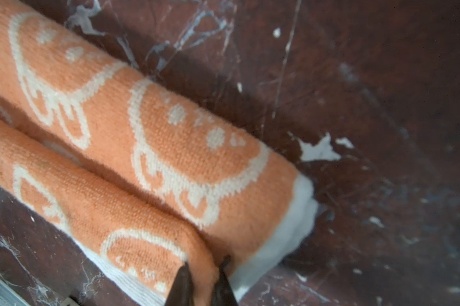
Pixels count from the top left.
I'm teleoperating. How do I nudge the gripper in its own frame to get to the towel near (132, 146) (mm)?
22 left, 55 up, 8 forward
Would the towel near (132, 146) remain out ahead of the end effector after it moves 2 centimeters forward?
No
